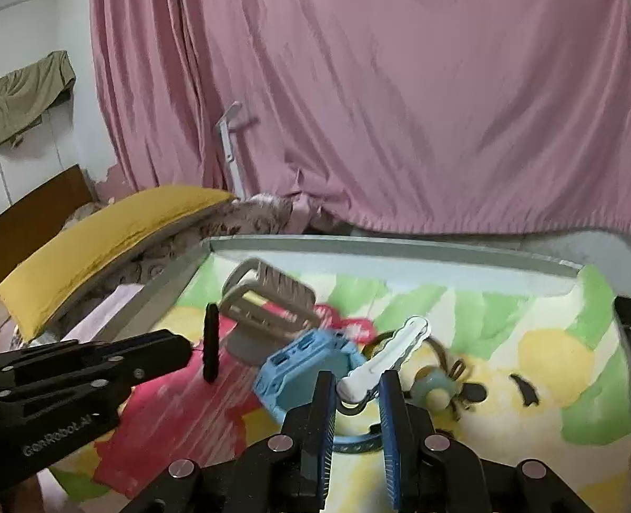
The photo places point <347, 59> at a depth of 95.9 cm.
Comparing point <580, 271> with point <464, 433>, the nearer to the camera is point <464, 433>.
Judging by eye, point <387, 438> is 7.8 cm from the camera.
Measured point to point, point <347, 59> and point <387, 438> are 114.7 cm apart.
